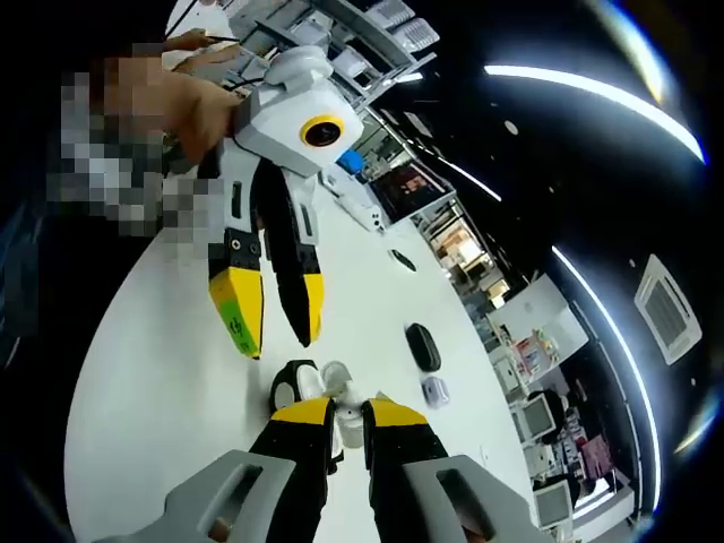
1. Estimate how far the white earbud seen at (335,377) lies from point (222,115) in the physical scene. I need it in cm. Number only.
19.7
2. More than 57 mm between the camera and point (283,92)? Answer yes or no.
Yes.
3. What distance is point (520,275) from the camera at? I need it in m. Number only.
4.498
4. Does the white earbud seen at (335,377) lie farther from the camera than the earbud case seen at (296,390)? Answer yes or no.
Yes.
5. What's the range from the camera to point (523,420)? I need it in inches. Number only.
66.1
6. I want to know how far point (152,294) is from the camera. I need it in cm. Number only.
12.3
